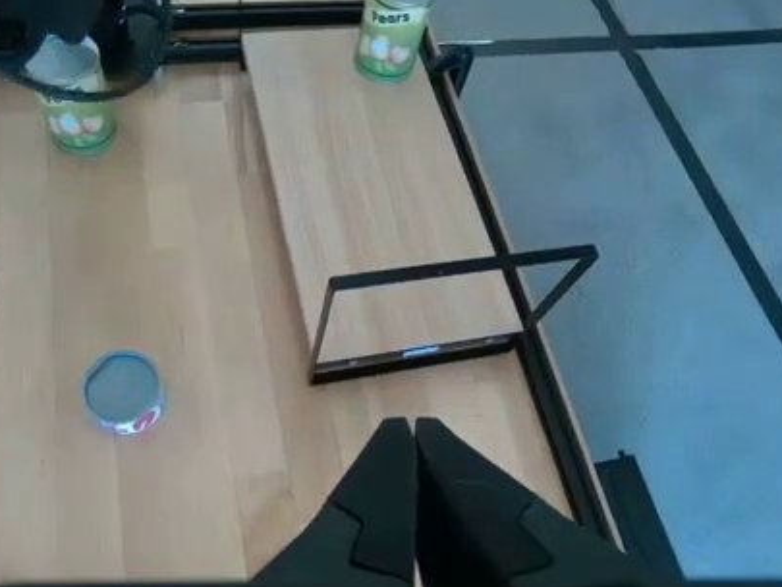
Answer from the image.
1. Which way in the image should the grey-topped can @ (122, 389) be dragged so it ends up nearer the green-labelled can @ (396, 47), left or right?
right
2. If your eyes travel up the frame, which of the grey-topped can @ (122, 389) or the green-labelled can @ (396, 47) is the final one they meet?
the green-labelled can
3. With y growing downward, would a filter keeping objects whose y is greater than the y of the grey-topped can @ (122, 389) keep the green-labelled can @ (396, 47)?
no
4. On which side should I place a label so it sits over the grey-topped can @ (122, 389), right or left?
left
